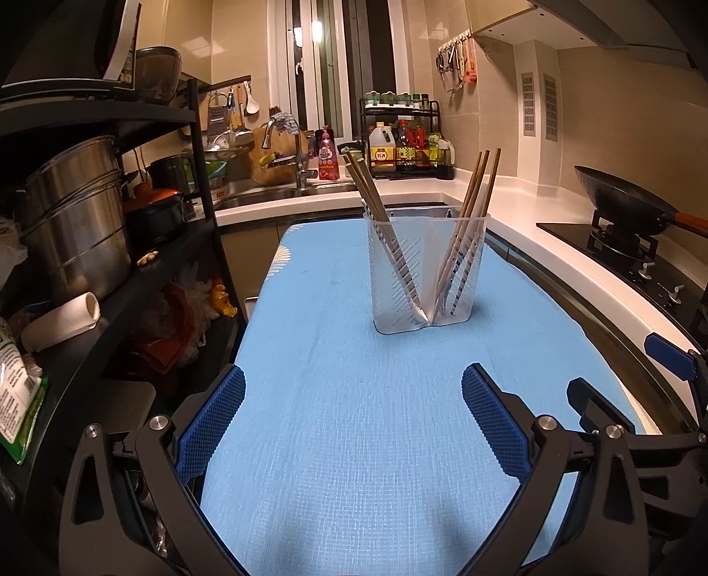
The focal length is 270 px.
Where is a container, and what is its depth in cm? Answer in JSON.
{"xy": [424, 231], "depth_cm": 29.8}
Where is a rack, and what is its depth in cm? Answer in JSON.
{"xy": [367, 113], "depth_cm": 112.7}
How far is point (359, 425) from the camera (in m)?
0.241
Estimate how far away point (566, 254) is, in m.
0.417
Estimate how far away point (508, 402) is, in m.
0.078
